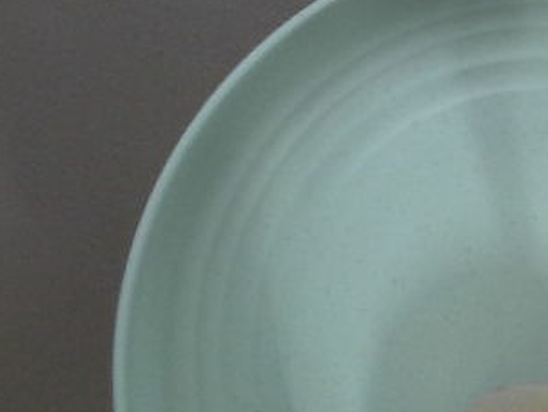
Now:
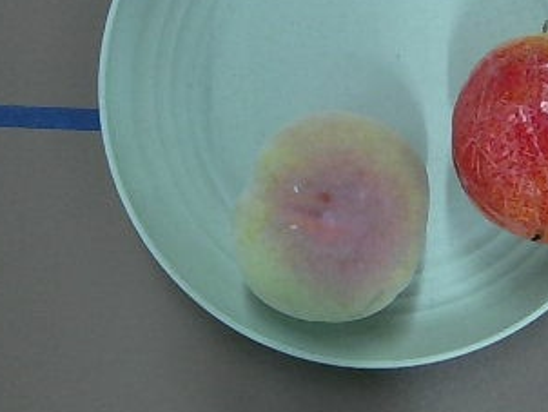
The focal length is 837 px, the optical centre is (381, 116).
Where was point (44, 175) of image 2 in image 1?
out of view
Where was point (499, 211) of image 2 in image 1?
out of view
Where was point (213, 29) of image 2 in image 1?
[274, 321]
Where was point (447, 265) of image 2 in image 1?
out of view
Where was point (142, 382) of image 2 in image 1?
out of view
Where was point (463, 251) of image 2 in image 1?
out of view
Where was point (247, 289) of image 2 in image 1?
out of view
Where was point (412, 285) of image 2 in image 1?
out of view
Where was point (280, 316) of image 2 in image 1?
out of view
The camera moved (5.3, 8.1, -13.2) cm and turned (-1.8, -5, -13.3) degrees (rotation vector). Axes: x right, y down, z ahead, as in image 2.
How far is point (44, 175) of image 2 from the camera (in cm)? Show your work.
In image 1: out of view, so can't triangulate
Depth ≈ 38.3 cm
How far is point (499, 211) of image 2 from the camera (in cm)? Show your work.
In image 1: out of view, so can't triangulate
Depth ≈ 31.1 cm
